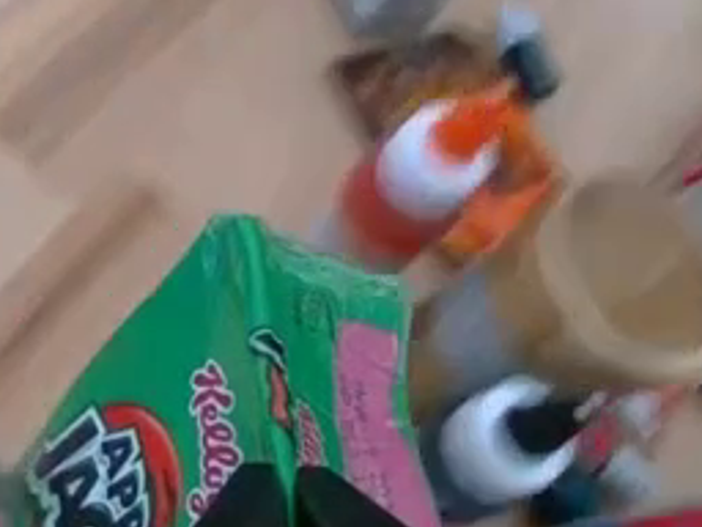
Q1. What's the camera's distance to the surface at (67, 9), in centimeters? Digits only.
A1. 33.9

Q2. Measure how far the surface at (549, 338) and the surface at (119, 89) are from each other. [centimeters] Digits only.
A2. 18.9

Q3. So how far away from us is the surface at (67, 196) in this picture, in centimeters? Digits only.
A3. 30.7

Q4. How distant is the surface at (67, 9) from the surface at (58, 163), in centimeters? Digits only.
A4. 6.8

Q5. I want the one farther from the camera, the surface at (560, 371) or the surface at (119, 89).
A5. surface at (119, 89)

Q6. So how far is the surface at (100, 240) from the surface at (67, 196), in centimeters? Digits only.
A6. 2.0

